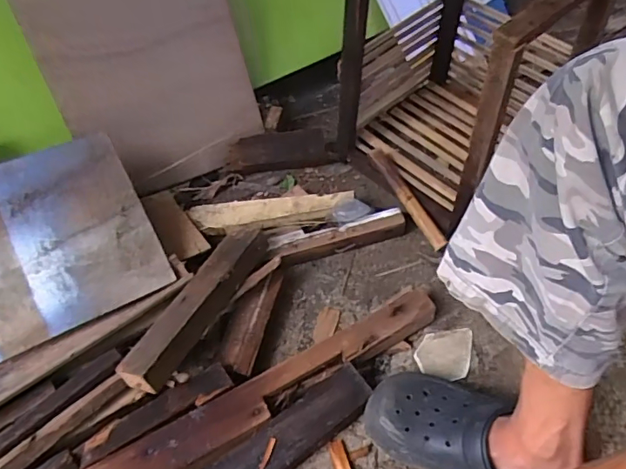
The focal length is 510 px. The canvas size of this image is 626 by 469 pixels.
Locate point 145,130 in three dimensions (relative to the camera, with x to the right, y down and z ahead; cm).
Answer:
(-29.2, -18.1, 90.3)

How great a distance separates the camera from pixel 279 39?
1453 mm

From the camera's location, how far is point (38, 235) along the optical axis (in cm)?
75.3

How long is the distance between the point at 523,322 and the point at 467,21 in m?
0.60

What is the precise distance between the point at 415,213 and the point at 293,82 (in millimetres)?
412

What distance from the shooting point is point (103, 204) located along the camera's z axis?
0.79 metres

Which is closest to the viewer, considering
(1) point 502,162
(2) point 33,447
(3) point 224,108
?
(1) point 502,162

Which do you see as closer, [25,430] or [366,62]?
[25,430]

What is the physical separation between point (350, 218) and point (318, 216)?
0.06 m

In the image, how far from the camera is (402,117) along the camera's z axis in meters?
0.99

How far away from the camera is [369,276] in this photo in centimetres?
82.9

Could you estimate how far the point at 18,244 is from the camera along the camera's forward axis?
743 millimetres

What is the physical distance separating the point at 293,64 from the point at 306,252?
90.2cm

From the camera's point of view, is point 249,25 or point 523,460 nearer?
point 523,460

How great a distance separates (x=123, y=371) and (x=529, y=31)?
0.64 meters

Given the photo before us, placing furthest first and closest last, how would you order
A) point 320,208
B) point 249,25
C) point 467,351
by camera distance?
point 249,25 → point 320,208 → point 467,351

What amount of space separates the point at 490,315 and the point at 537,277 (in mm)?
88

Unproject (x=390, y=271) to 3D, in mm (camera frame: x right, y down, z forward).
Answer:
(128, 60, 831)

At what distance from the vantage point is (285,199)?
88.6 cm

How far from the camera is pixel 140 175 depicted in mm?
912

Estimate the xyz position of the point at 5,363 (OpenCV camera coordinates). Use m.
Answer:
(-0.414, 0.174, 0.705)

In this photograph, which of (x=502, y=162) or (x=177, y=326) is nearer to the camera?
(x=502, y=162)

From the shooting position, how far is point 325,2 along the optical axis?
1.35 m
